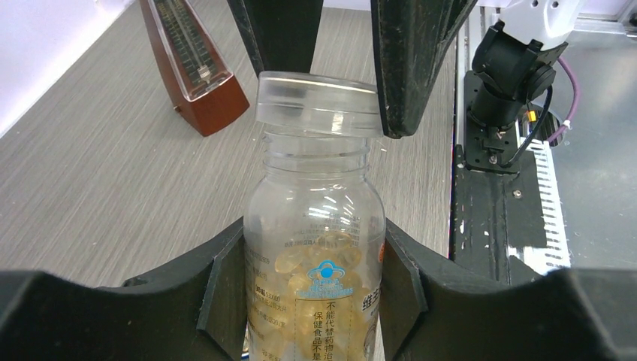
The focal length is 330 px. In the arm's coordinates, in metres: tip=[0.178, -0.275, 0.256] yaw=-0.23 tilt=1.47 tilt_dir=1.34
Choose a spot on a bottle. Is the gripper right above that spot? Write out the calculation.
Bottle: pixel (315, 213)
Going straight down, the gripper lands at: (311, 221)
Offset right in the picture ≈ 0.005 m
Offset up in the picture ≈ -0.022 m (measured parallel to the ground, though from here the point appears above the landing spot)
Picture right, in the arm's axes = (cos(yaw), sin(yaw)) = (cos(-0.23), sin(-0.23)) = (0.974, -0.228)
Picture up, in the arm's axes = (-sin(yaw), cos(yaw)) = (0.228, 0.974)
Move = offset right × picture right + offset up × picture up = 0.005 × (0.974, -0.228) + (-0.022) × (0.228, 0.974) = (0.000, -0.023) m
New position = tip + move = (0.178, -0.275) + (0.000, -0.023) = (0.178, -0.298) m
Distance to move = √(0.000² + (-0.023)²) = 0.023 m
Lined up (within 0.02 m)? 0.023 ≥ 0.02, so no
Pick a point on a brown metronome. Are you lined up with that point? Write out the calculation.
Brown metronome: pixel (206, 94)
Going straight down, the gripper lands at: (311, 221)
Offset right in the picture ≈ -0.167 m
Offset up in the picture ≈ 0.295 m
Picture right, in the arm's axes = (cos(yaw), sin(yaw)) = (cos(-0.23), sin(-0.23)) = (0.974, -0.228)
Picture up, in the arm's axes = (-sin(yaw), cos(yaw)) = (0.228, 0.974)
Move = offset right × picture right + offset up × picture up = -0.167 × (0.974, -0.228) + 0.295 × (0.228, 0.974) = (-0.095, 0.325) m
New position = tip + move = (0.178, -0.275) + (-0.095, 0.325) = (0.083, 0.050) m
Distance to move = √((-0.095)² + 0.325²) = 0.339 m
Lined up (within 0.02 m)? 0.339 ≥ 0.02, so no
